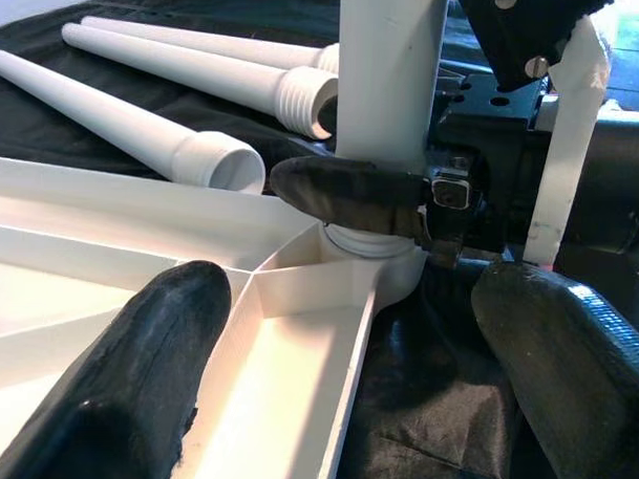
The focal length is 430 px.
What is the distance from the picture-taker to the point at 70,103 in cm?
30.5

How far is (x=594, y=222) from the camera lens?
124 mm

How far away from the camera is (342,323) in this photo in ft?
0.568

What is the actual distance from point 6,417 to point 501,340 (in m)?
0.173

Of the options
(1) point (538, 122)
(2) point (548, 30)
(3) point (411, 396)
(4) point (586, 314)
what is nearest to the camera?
(4) point (586, 314)

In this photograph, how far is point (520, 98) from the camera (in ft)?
0.414

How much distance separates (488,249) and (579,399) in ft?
0.279

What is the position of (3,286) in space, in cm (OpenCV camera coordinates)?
(-15.1, 2.3, 19.8)

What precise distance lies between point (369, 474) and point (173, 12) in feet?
1.778

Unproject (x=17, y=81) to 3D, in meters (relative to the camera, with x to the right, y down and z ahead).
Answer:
(-0.259, -0.136, 0.355)

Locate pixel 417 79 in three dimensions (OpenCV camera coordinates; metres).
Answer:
(0.030, -0.050, 0.130)

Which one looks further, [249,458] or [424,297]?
[424,297]

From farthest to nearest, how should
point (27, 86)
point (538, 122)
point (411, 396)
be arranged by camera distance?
point (27, 86)
point (411, 396)
point (538, 122)

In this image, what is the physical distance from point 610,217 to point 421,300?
94 mm

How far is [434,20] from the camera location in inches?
4.76

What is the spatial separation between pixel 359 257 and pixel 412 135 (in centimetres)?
5.6

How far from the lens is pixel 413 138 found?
142mm

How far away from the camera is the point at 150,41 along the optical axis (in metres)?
0.383

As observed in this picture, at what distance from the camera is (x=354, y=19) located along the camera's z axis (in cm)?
12.4

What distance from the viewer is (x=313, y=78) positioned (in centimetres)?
29.8

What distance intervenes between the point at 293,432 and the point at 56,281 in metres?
0.139

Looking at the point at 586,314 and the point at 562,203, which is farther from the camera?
the point at 562,203

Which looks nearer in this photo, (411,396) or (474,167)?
(474,167)
